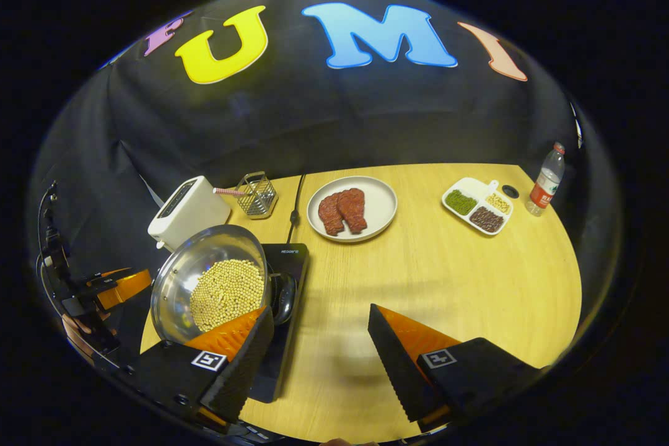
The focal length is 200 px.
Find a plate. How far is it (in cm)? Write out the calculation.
Pixel: (381, 196)
Edge pixels: (308, 221), (395, 196)
Span in the image = √((395 − 308)² + (221 − 196)²) = 91 px
True span ≈ 21.2 cm
Depth = focal length × true span / span in the image = 200 × 21.2 / 91 = 46.6 cm
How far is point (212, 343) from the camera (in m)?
0.081
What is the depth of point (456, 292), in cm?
25.8
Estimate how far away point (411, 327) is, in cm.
10.0
